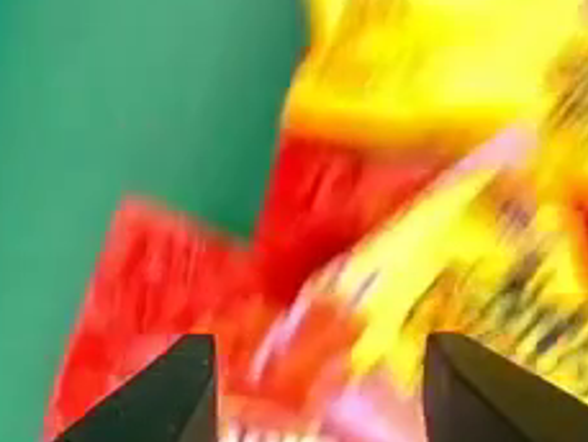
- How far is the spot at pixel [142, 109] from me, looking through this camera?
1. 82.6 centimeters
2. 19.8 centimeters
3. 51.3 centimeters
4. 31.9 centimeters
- 2. 19.8 centimeters
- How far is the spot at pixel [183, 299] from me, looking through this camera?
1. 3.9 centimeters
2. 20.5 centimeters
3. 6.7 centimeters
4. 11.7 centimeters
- 2. 20.5 centimeters
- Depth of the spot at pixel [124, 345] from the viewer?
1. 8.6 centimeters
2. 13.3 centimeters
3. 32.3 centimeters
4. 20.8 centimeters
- 4. 20.8 centimeters
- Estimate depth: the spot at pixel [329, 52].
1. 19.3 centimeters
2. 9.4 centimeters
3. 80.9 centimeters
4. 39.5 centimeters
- 1. 19.3 centimeters
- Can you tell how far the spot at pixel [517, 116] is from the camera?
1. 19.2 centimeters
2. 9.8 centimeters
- 1. 19.2 centimeters
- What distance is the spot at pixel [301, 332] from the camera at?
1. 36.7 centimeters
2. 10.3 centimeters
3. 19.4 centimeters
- 3. 19.4 centimeters
